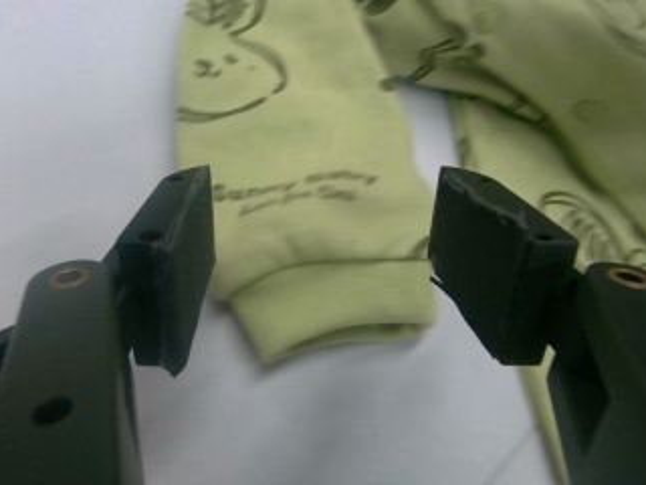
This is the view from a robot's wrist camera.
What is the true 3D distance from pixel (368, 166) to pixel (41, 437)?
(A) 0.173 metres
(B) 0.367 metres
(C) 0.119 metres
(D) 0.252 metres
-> (C) 0.119 metres
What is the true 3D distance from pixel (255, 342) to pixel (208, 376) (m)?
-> 0.015 metres
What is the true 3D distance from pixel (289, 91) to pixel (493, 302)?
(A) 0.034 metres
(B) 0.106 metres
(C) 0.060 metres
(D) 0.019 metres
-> (B) 0.106 metres
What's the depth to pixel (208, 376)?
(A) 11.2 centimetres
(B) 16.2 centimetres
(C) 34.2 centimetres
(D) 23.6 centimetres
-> (A) 11.2 centimetres
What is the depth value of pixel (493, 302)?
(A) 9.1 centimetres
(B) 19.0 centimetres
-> (A) 9.1 centimetres
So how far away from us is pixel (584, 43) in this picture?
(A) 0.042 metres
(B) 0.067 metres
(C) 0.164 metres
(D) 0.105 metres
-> (C) 0.164 metres
